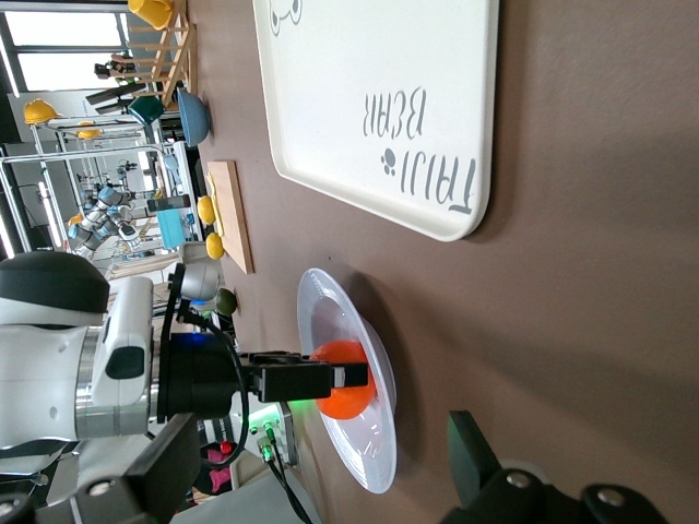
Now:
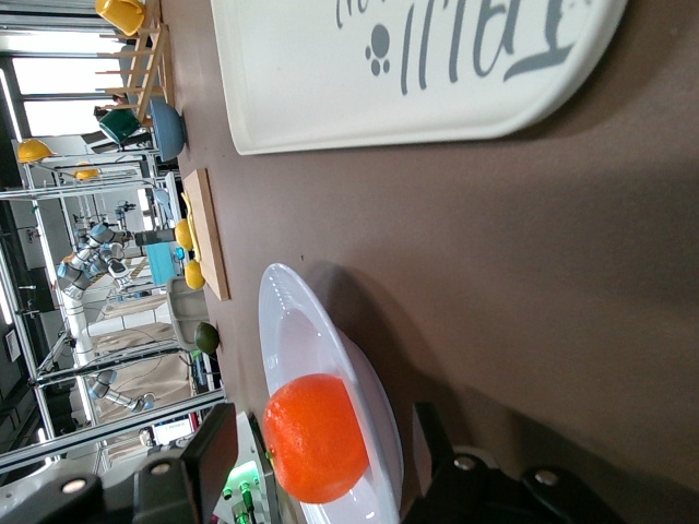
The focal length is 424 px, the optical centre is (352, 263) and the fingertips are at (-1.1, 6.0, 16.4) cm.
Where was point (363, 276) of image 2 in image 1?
[374, 280]
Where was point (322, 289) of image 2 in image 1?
[345, 283]
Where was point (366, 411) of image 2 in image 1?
[376, 362]
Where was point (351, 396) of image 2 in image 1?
[369, 354]
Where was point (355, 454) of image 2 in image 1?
[368, 388]
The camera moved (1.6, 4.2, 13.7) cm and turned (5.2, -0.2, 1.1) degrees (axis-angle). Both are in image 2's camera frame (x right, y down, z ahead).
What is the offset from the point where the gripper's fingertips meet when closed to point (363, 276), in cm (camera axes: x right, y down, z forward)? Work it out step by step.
Match in image 1: (374, 280)
Lens distortion: small
With the camera's turn undone = (374, 280) rotated by (-5.2, 0.2, -1.1) degrees = (376, 318)
Disparity in y = 318 - 276 = 42 px
Pixels from centre = 318 - 263 = 55 px
Depth = (focal length · move down - pixels from centre · move ahead) / disparity = (424 · 4.2 - 55 · 13.7) / 42 = (1780.8 - 753.5) / 42 = 1027.3 / 42 = 24.5 cm
Right of the camera = (x - centre x) · depth / focal length = (363 - 352) · 24.5 / 424 = 0.6 cm
Down from the camera = (y - centre y) · depth / focal length = (276 - 263) · 24.5 / 424 = 0.8 cm
Offset = (right, down, depth) - fingertips = (0.6, 0.8, 24.5) - (-1.1, 6.0, 16.4) = (1.7, -5.2, 8.1) cm
Would the fingertips close on that exact spot? no
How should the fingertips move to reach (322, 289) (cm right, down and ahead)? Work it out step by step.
Match in image 1: (345, 283)
Lens distortion: small
With the camera's turn undone = (345, 283) rotated by (-5.2, 0.2, -1.1) degrees = (347, 322)
Disparity in y = 322 - 289 = 33 px
Pixels from centre = 322 - 263 = 59 px
Depth = (focal length · move down - pixels from centre · move ahead) / disparity = (424 · 4.2 - 59 · 13.7) / 33 = (1780.8 - 808.3) / 33 = 972.5 / 33 = 29.5 cm
Right of the camera = (x - centre x) · depth / focal length = (322 - 352) · 29.5 / 424 = -2.1 cm
Down from the camera = (y - centre y) · depth / focal length = (289 - 263) · 29.5 / 424 = 1.8 cm
Offset = (right, down, depth) - fingertips = (-2.1, 1.8, 29.5) - (-1.1, 6.0, 16.4) = (-1.0, -4.2, 13.1) cm
Would the fingertips close on that exact spot? no
